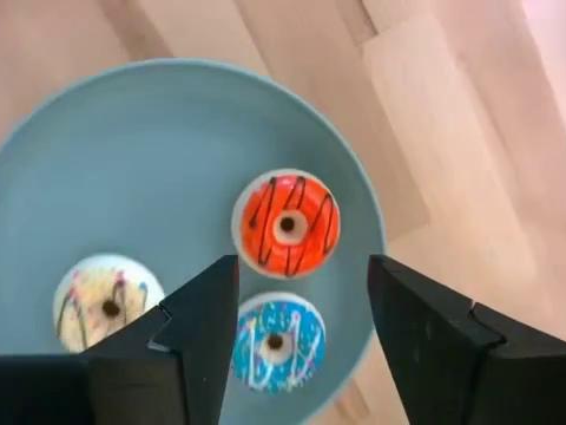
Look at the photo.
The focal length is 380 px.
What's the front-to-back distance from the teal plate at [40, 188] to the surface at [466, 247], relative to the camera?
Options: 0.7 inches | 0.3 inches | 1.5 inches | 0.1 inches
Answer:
1.5 inches
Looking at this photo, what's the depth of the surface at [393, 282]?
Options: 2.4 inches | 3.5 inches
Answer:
3.5 inches
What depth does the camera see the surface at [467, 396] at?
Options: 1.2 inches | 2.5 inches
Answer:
2.5 inches
